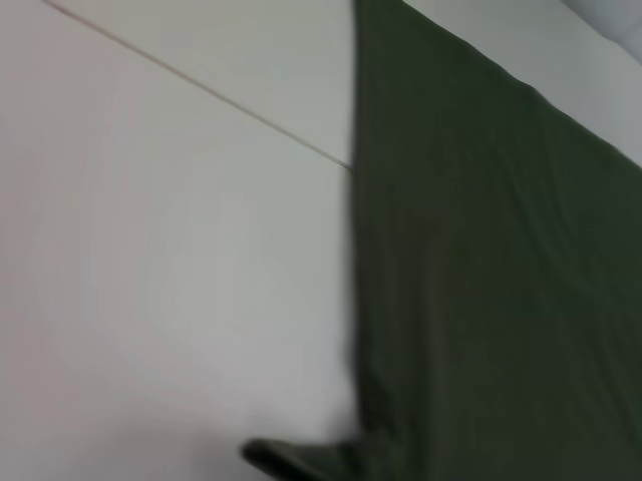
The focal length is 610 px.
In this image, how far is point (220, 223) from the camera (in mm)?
316

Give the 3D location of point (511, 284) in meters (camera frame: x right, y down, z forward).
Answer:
(0.144, 0.029, 0.450)

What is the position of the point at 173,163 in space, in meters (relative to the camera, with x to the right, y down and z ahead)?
(-0.073, -0.042, 0.317)

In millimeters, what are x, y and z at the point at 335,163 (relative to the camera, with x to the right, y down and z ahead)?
(14, -53, 400)

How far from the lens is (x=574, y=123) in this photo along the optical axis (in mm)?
674

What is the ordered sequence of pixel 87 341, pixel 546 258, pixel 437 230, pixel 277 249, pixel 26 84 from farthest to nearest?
pixel 546 258 → pixel 437 230 → pixel 277 249 → pixel 26 84 → pixel 87 341

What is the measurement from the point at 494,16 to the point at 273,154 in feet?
1.490

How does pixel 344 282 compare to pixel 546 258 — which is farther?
pixel 546 258

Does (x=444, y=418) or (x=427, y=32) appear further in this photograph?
(x=427, y=32)

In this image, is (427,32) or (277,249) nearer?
(277,249)

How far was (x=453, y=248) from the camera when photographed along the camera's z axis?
42.8 cm

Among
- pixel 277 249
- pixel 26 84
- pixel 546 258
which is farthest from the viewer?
pixel 546 258

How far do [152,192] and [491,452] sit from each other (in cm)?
23.7

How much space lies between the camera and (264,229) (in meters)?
0.333

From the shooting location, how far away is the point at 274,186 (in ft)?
1.161

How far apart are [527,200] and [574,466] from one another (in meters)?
0.224

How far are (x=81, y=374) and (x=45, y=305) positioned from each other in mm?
31

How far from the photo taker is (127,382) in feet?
0.811

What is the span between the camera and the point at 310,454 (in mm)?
281

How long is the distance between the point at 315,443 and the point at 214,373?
0.060 m

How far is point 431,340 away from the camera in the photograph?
36.7cm

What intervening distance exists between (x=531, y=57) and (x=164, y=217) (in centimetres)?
55.9

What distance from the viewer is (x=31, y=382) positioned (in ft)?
0.740
